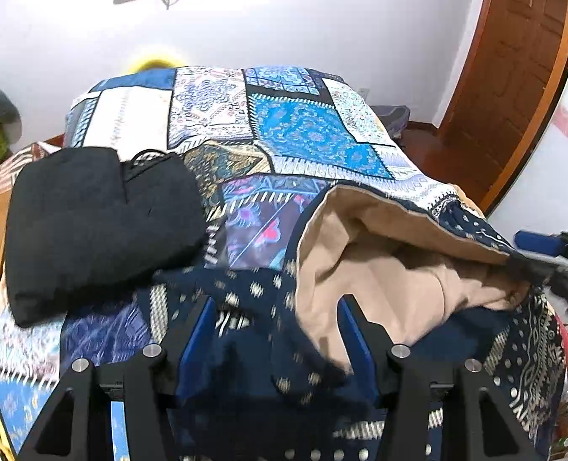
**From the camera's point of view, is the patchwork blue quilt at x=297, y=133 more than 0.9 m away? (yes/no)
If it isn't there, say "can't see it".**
no

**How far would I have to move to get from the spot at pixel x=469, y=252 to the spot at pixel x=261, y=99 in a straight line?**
~0.496 m

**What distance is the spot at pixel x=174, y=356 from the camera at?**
~0.072 m

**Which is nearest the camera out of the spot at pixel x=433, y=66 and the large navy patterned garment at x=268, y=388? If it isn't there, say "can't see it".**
the large navy patterned garment at x=268, y=388

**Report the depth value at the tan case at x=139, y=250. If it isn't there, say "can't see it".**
can't see it

